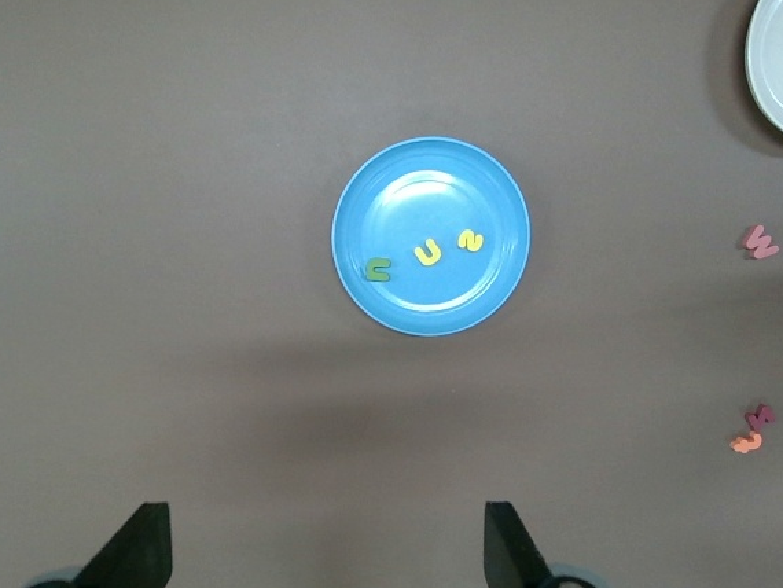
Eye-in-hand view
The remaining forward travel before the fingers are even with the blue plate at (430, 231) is 0.393 meters.
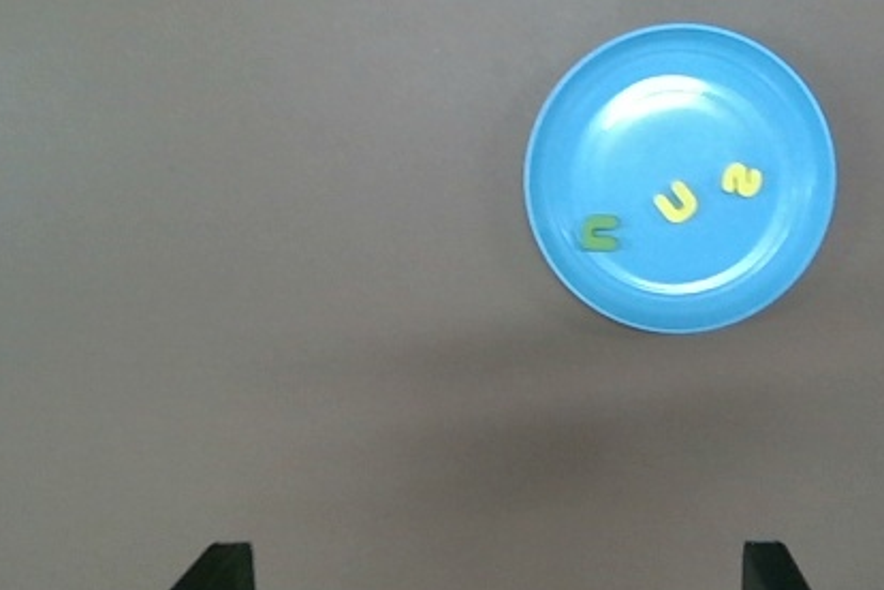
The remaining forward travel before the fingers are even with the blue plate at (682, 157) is 0.388 meters.
